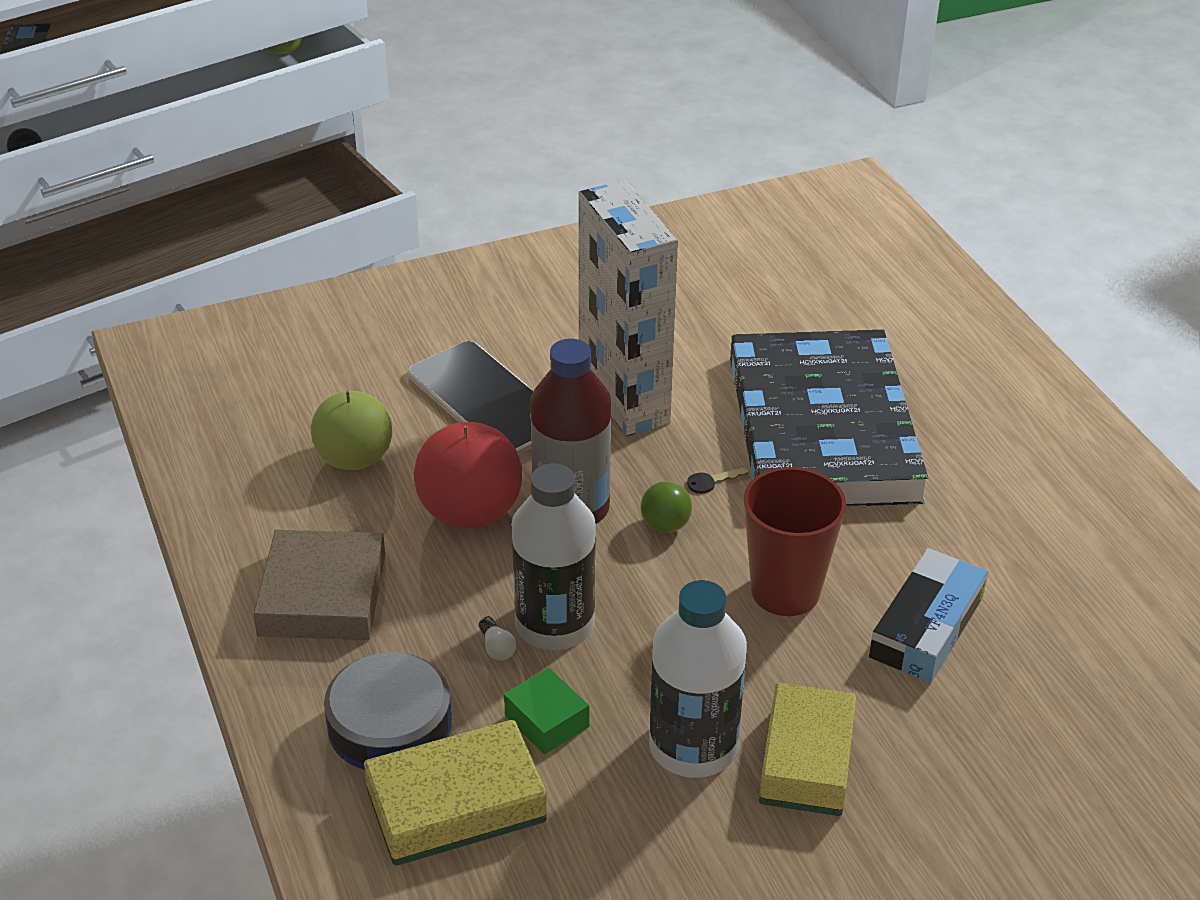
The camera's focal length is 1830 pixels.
Point column 315, row 825 — depth? Roughly is fine.
1.2 m
The book at column 829, row 412 — depth? Roughly is fine.
1.5 m
Point column 415, row 727 — depth? Roughly is fine.
1.2 m
The ball at column 666, row 507 — depth? Roughly is fine.
1.4 m
The block at column 546, row 710 — depth? Roughly is fine.
1.2 m
